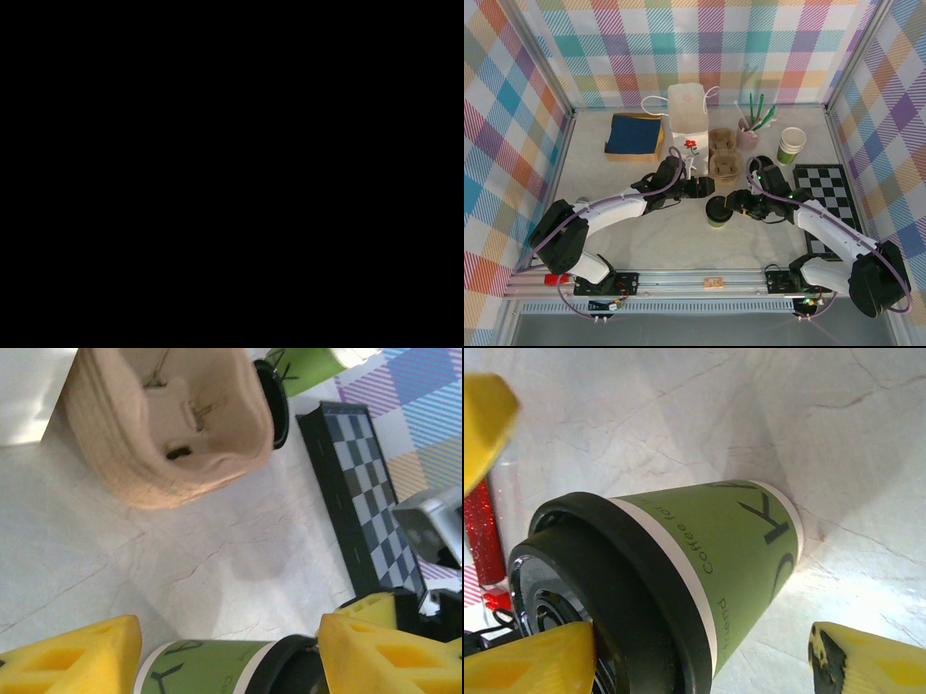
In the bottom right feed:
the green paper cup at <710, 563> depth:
10.5 cm.
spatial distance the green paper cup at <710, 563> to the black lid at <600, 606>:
3.6 cm.
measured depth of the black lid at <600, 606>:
8.5 cm.
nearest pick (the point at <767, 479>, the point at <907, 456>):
The point at <907, 456>.
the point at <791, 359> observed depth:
16.1 cm.
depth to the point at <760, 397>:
17.6 cm.
